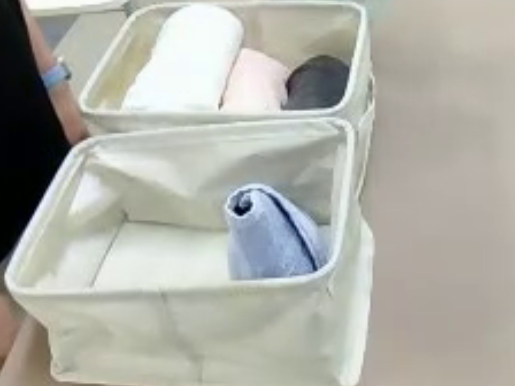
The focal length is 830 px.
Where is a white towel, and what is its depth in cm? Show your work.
Location: (182, 79)
Edges: (152, 51), (225, 78)
Apparent span = √((225 − 152)² + (78 − 51)²) = 78 px
True span ≈ 8.5 cm
Distance = focal length × true span / apparent span = 830 × 8.5 / 78 = 90.4 cm
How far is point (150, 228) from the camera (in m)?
0.851
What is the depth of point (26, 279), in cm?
68.6
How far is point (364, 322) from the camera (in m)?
0.737
